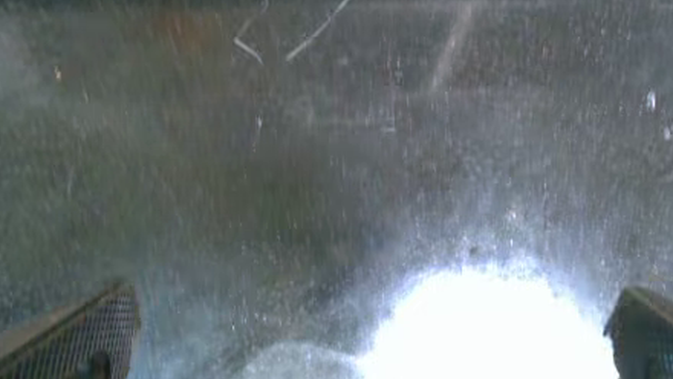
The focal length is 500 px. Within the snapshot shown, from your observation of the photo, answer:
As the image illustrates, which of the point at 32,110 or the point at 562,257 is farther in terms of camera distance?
the point at 32,110

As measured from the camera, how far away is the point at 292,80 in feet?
1.12

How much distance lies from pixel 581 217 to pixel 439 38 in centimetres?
15.2

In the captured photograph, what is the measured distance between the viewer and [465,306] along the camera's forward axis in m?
0.31

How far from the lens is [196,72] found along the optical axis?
0.34m

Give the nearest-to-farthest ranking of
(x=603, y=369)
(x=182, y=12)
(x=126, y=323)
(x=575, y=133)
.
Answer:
(x=126, y=323)
(x=603, y=369)
(x=575, y=133)
(x=182, y=12)

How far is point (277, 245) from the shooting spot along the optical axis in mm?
322

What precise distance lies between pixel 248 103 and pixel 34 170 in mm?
152

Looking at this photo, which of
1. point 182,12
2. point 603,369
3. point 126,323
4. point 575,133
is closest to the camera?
point 126,323

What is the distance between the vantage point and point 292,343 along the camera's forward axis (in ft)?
1.02

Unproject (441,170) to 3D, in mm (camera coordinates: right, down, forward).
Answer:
(69, -13, 326)

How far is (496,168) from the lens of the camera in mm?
324

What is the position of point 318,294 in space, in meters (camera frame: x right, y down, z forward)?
(-0.011, 0.066, 0.316)

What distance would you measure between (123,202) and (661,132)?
362mm

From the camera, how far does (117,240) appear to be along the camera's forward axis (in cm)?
32.7

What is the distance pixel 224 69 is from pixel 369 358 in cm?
21.4

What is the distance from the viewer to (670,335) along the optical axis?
0.237 feet

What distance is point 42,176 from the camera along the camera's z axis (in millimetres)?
337

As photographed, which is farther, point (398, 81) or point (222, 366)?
point (398, 81)

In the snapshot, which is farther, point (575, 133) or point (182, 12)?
point (182, 12)

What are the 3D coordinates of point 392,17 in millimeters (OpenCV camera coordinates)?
(40, -122, 344)

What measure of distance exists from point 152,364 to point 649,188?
1.103 ft

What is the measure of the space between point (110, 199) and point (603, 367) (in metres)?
0.33
